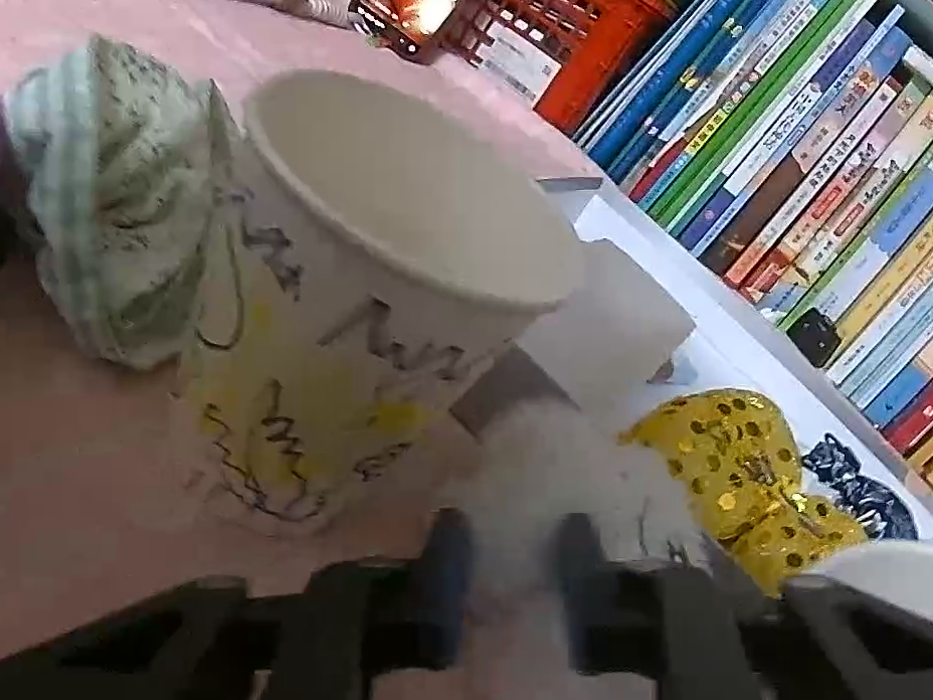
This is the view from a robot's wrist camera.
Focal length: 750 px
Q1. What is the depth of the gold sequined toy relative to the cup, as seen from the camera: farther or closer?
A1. farther

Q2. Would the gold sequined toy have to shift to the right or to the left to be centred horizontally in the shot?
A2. left

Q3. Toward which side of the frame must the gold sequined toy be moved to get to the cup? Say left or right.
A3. left

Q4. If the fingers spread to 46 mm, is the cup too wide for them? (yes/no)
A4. yes

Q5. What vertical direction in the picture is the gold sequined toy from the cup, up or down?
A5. down

